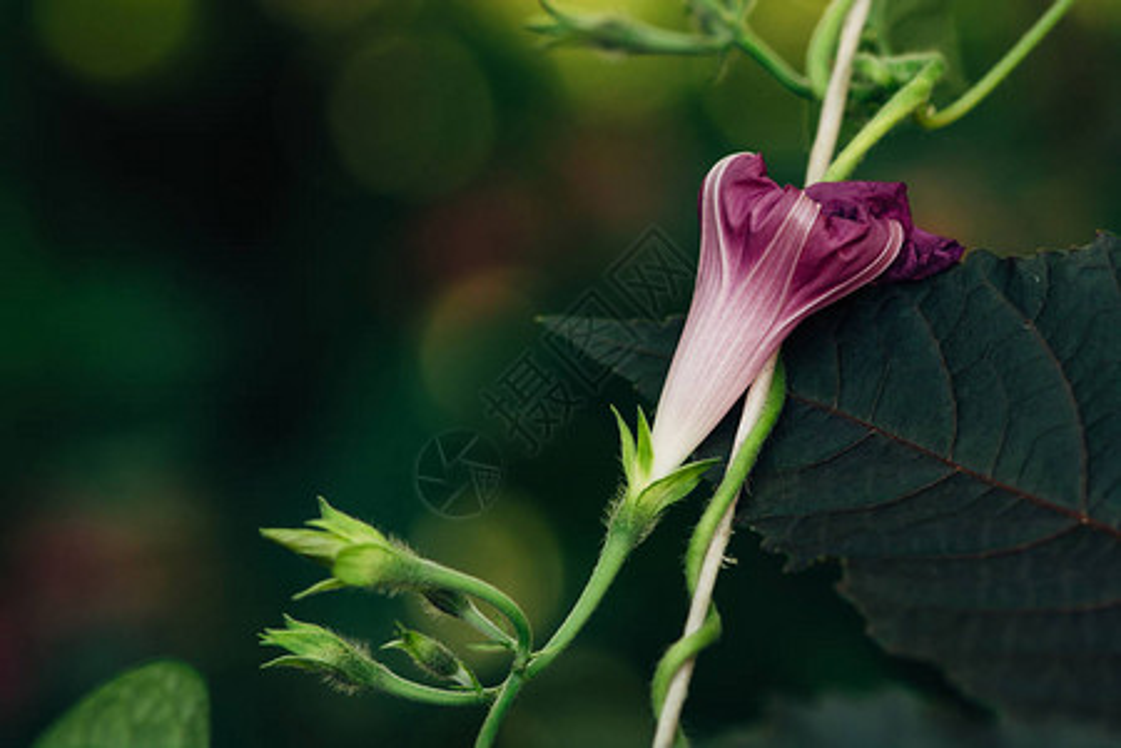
Prompt: So how far away from us is the pale pink flower tube at (775, 282) in this picture? Use inches.
Response: 8.8 inches

Prompt: How far from the camera would you say the green flower bud at (345, 544) is? Use inches.
Response: 8.4 inches

Prompt: So how far is the pale pink flower tube at (775, 282) from point (982, 280)? Use inches.
Response: 1.1 inches

Prompt: More than 10 inches between the camera and point (833, 263)?
Response: no

Prompt: I need to know if point (982, 280) is closer than 4 inches to the camera.
Response: no

Prompt: What's the range from the camera to point (775, 300)? Use inches.
Response: 8.8 inches

Prompt: Give the depth of point (917, 31) relative to the camera. Use inches.
Response: 10.9 inches

Prompt: Compute the norm of the vector from point (833, 263) to the green flower bud at (345, 544). Use inches.
Response: 3.0 inches

